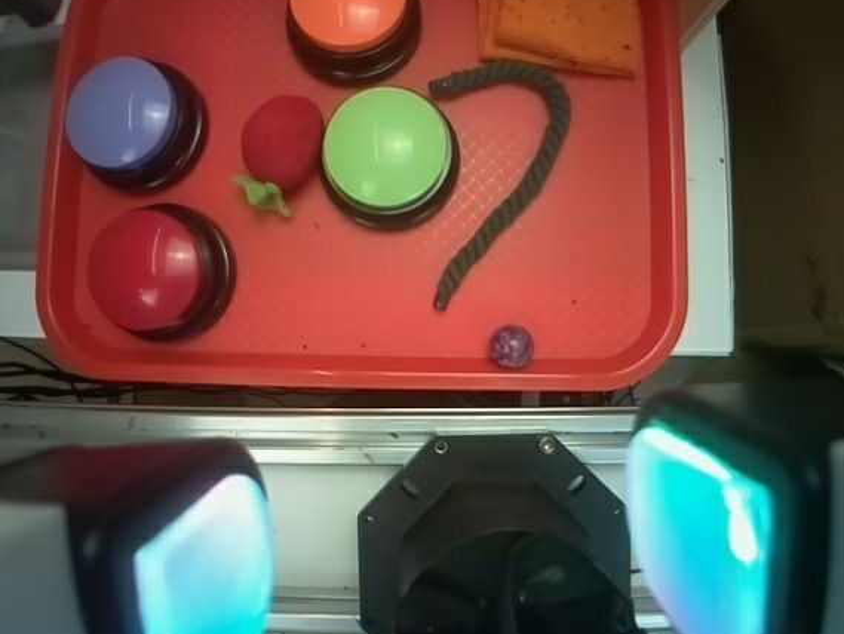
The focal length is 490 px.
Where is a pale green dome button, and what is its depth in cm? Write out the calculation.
Position in the image: (387, 150)
Endpoints: (390, 86), (390, 227)
Size in pixels = 227 - 86 = 141 px
Physical size ≈ 8.3 cm
Distance = focal length * physical size / size in pixels = 490 * 8.3 / 141 = 28.8 cm
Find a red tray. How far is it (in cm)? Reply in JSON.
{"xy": [623, 273], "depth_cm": 31.7}
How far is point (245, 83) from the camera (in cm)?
31.9
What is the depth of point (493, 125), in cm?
32.0
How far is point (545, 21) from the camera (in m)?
0.300
